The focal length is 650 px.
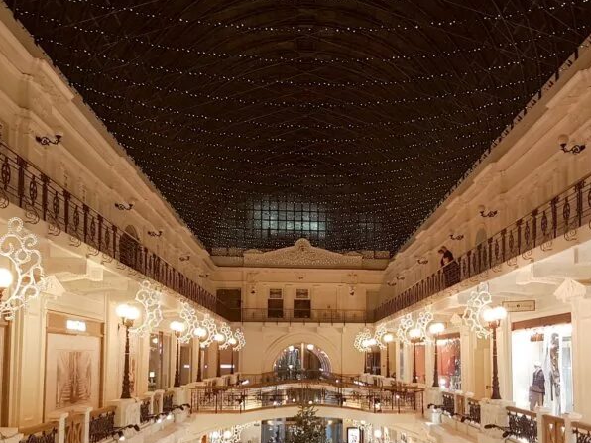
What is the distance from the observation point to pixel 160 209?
95.5 ft

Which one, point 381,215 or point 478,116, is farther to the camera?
point 381,215

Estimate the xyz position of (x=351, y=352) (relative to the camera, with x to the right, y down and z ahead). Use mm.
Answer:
(4032, 9417, 45913)

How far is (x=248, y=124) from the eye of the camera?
3153 cm

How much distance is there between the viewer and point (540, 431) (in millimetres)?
10030

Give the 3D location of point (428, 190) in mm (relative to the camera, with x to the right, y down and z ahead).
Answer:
(6190, -1393, 30094)

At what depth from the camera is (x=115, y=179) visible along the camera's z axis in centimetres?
2211

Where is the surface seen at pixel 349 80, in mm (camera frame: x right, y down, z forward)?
(2280, -5816, 27667)

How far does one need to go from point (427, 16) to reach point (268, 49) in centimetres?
696

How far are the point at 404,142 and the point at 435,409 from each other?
1257 cm

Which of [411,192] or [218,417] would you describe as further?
[411,192]

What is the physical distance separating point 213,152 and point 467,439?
21641 mm

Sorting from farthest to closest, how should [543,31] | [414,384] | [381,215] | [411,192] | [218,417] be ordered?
[381,215]
[411,192]
[414,384]
[218,417]
[543,31]

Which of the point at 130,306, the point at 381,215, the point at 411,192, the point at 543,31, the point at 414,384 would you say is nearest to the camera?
the point at 130,306

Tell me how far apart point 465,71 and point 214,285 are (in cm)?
3042

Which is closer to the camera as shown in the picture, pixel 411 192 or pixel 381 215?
pixel 411 192

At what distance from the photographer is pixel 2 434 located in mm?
7610

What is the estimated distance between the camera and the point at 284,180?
148 ft

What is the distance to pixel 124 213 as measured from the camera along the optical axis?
77.5 feet

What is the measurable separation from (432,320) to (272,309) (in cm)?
2620

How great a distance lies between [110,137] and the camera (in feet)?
69.9

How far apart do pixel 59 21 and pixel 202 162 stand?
15.5m

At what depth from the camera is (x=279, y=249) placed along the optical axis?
48.4 m
